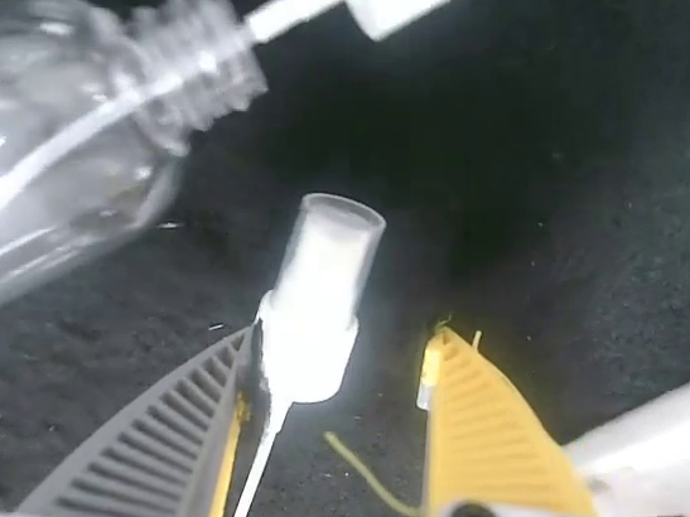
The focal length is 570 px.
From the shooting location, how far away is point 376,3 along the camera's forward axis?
3.71 inches

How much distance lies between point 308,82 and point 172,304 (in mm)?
63

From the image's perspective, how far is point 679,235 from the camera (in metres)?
0.144

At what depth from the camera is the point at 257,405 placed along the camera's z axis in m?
0.127

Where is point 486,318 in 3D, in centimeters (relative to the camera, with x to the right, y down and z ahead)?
(3.6, 1.5, 14.9)

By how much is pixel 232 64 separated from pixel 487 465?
0.251ft

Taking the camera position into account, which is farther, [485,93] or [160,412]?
[485,93]

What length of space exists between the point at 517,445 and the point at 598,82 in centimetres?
7.7

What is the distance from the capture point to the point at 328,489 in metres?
0.174

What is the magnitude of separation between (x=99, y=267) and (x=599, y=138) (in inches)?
4.65

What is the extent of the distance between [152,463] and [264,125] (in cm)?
7.1

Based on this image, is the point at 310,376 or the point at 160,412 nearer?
the point at 160,412

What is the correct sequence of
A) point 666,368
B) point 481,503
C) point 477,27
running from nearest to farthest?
point 481,503 → point 477,27 → point 666,368

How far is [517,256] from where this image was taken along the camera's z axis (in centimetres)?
14.2

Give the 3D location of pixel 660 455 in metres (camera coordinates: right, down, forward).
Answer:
(0.086, 0.054, 0.161)

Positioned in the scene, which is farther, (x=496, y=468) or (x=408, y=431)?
(x=408, y=431)

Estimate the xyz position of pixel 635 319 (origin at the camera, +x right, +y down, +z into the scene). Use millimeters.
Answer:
(75, 16, 154)

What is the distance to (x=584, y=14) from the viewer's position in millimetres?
118

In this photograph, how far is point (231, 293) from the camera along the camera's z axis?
14.0 cm

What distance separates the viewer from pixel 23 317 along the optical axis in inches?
5.47

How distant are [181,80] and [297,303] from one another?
0.048 m

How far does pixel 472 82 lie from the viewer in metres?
0.122

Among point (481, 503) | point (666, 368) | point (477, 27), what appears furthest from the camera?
point (666, 368)
